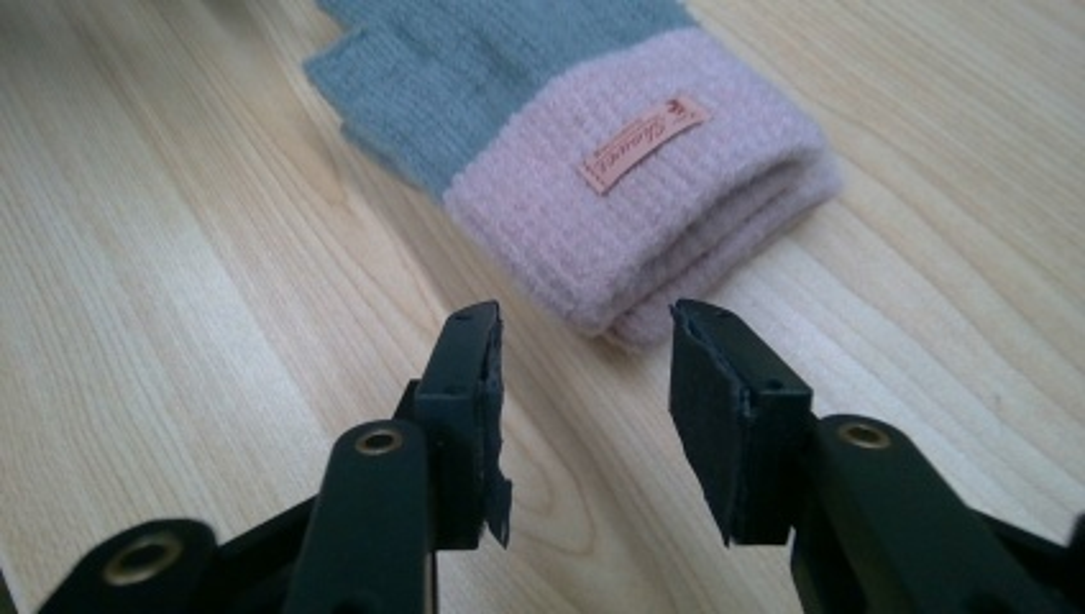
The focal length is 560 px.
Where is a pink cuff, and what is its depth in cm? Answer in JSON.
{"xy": [628, 249], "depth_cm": 12.5}
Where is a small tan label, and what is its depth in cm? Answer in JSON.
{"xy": [679, 113], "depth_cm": 13.1}
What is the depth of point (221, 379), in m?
0.151
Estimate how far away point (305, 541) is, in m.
0.053
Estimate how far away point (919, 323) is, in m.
0.147
